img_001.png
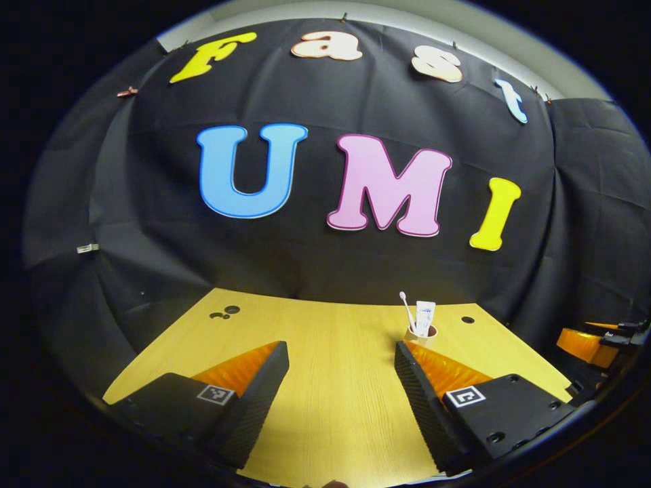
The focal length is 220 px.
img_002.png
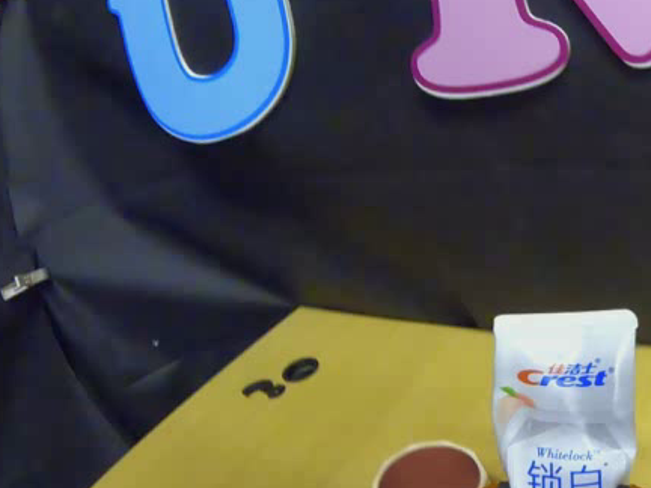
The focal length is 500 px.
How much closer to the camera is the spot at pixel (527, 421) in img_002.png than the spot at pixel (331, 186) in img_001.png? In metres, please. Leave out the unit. 0.466
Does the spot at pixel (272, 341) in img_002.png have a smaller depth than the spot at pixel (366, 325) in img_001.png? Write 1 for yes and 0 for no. 0
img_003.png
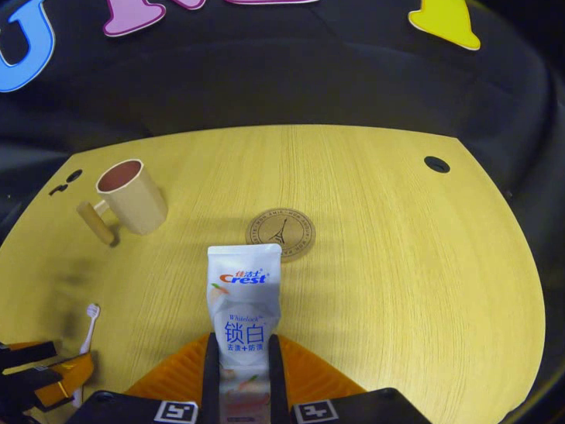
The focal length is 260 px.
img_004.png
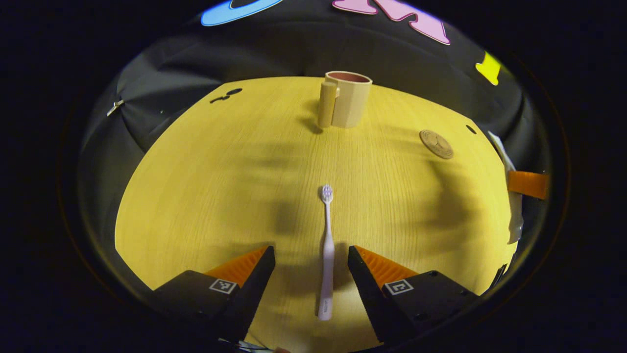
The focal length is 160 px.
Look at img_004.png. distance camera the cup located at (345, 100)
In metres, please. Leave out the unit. 0.185
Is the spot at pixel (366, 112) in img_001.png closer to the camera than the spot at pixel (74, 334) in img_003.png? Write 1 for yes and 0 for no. 0
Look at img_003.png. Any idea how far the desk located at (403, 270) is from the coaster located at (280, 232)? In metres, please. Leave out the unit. 0.171
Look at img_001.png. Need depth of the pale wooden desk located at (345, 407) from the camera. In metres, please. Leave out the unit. 0.292
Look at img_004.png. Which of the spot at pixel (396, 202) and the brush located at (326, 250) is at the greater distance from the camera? spot at pixel (396, 202)
